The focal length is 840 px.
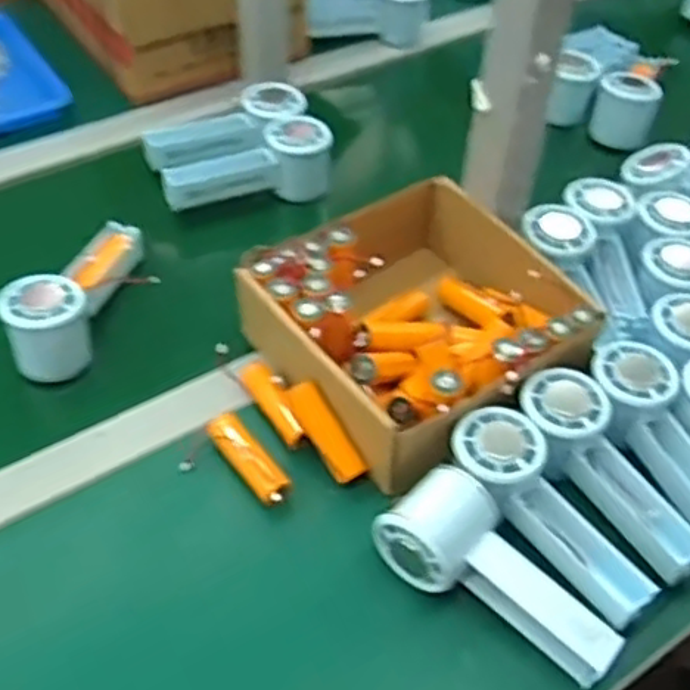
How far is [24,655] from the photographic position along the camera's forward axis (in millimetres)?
496

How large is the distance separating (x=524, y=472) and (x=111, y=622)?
0.27 m

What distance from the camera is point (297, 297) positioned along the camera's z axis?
58.5 centimetres

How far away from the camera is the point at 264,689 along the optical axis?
502mm

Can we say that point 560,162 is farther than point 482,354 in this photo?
Yes

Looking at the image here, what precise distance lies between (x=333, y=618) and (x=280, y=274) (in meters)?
0.24

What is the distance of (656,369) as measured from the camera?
57.7 centimetres

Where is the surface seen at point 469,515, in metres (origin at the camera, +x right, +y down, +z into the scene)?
(0.074, 0.102, 0.497)

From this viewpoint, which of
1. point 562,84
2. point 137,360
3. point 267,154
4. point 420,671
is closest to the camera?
point 420,671

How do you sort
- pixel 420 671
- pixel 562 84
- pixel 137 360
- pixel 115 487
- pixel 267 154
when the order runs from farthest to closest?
pixel 137 360 > pixel 562 84 > pixel 267 154 > pixel 115 487 > pixel 420 671

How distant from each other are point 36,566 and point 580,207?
1.661 ft

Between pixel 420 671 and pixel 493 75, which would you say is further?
pixel 493 75

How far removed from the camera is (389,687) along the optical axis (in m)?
0.49

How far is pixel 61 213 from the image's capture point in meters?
1.12

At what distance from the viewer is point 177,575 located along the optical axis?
535mm

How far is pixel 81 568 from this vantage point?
20.86 inches

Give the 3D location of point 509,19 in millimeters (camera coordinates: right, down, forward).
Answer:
(108, -213, 555)

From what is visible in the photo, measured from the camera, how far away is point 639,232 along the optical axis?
70.2 centimetres

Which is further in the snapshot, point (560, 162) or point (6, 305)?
point (560, 162)

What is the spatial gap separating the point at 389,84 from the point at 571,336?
0.57 meters

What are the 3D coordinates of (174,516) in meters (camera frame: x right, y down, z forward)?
(-0.112, 0.114, 0.552)

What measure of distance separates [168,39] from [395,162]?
354 mm

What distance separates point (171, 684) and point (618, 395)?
1.113 ft
